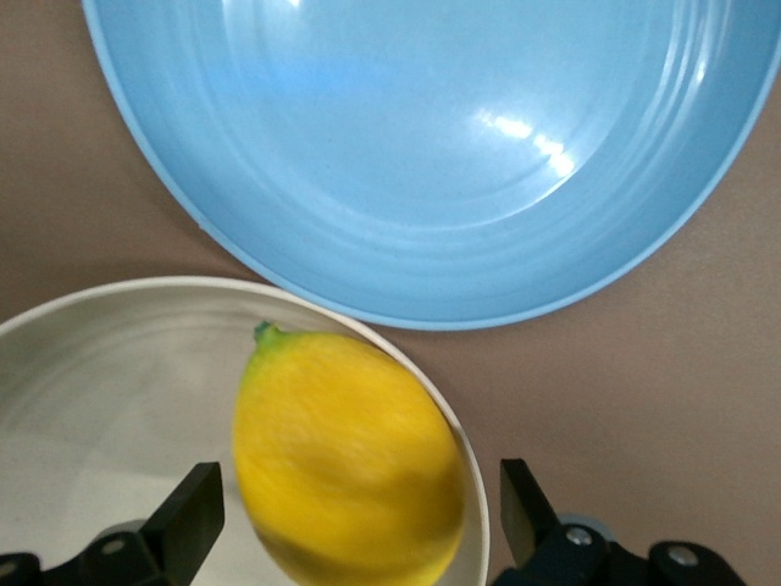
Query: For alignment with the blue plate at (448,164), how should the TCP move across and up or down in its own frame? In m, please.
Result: right 0.029 metres and up 0.104 metres
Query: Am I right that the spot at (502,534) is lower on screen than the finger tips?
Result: yes
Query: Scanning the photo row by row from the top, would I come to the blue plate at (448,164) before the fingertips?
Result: yes
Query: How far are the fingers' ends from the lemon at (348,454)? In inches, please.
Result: about 1.6 inches
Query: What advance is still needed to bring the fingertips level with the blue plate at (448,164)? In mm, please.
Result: about 8 millimetres
